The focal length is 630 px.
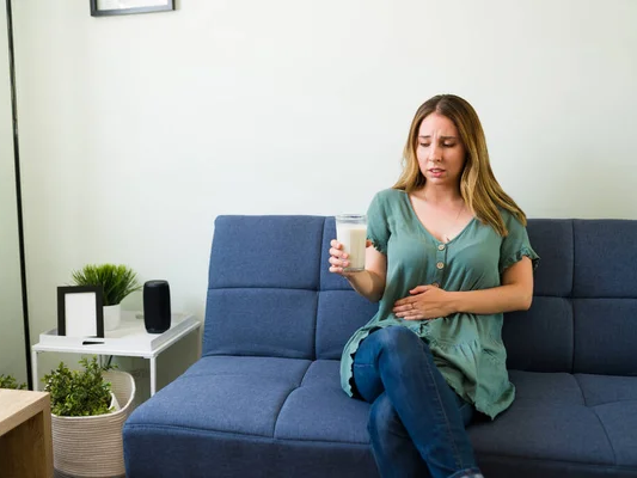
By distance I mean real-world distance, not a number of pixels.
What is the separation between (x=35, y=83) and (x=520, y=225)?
195 cm

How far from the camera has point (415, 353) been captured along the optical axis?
145 centimetres

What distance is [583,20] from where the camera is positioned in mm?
2128

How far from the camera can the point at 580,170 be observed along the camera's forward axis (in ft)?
7.23

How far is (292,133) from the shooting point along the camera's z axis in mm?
2350

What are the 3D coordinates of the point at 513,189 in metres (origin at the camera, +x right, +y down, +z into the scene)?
(0.69, -0.18, 2.25)

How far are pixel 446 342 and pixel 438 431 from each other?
37 centimetres

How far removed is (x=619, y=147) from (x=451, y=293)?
36.1 inches

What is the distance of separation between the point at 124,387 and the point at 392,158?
1.28m

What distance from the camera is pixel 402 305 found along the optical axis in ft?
5.83

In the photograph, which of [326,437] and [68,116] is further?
[68,116]

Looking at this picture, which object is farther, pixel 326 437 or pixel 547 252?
pixel 547 252

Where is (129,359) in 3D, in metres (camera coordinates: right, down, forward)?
(-0.77, 0.49, 2.56)

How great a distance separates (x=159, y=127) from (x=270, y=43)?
54cm

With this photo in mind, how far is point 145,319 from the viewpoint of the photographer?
2204mm

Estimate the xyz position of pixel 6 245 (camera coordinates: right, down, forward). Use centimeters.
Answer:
(-126, 3, 251)

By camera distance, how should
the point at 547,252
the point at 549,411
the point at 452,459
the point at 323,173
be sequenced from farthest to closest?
the point at 323,173
the point at 547,252
the point at 549,411
the point at 452,459

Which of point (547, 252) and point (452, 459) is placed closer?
point (452, 459)

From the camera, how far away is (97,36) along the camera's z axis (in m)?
2.45

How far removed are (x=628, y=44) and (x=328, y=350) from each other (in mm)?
1429

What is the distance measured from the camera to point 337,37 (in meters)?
2.28

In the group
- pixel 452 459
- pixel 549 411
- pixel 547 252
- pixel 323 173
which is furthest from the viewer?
pixel 323 173

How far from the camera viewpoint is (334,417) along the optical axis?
1.57 m
